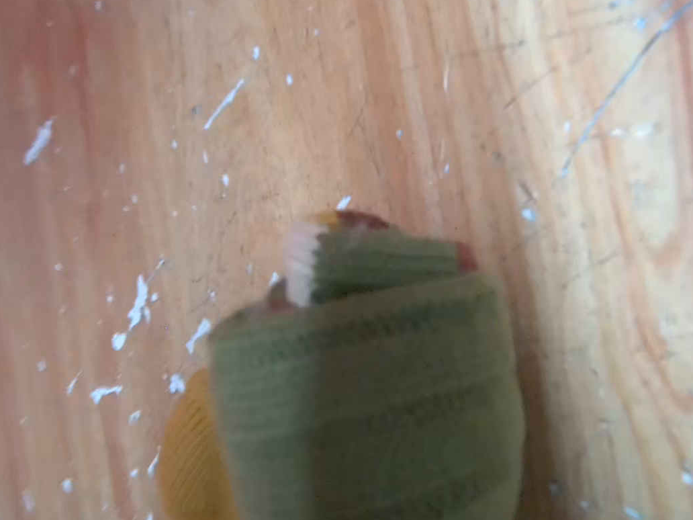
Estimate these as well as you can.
How far apart are the spot at pixel (548, 181) and the spot at pixel (8, 400) in real space, point to point?
Options: 87.6 centimetres | 48.7 centimetres | 27.1 centimetres | 15.1 centimetres
Answer: 27.1 centimetres
Which of the spot at pixel (548, 181) or the spot at pixel (111, 22) is the shorter distance from the camera?
Options: the spot at pixel (111, 22) | the spot at pixel (548, 181)
Answer: the spot at pixel (548, 181)
The spot at pixel (8, 400) vs the spot at pixel (561, 437): is the first one farther from the camera?
Options: No | Yes
Answer: Yes
Pick the farther one: the spot at pixel (555, 1) or the spot at pixel (387, 47).
Options: the spot at pixel (555, 1) | the spot at pixel (387, 47)
Answer: the spot at pixel (387, 47)
Depth reading at the spot at pixel (552, 314)?
Options: 18.0 centimetres | 37.6 centimetres | 8.6 centimetres | 4.1 centimetres
Answer: 8.6 centimetres
